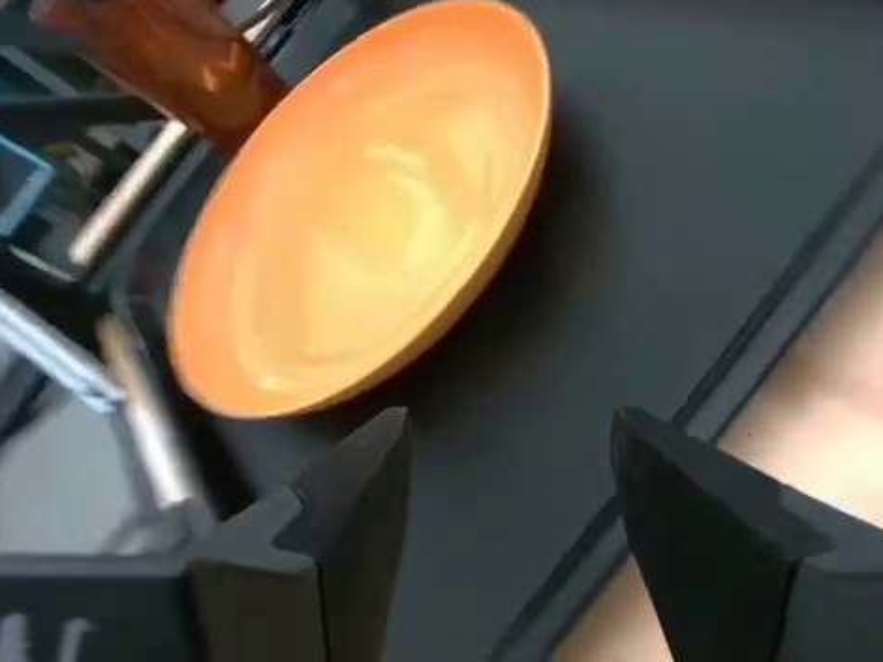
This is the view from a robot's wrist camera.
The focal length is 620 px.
Is the part of the tray @ 767,100 lost if only the right half of the frame is kept?

no

Turned upside down, would this picture show the cup @ 153,31 on the gripper's left?

no

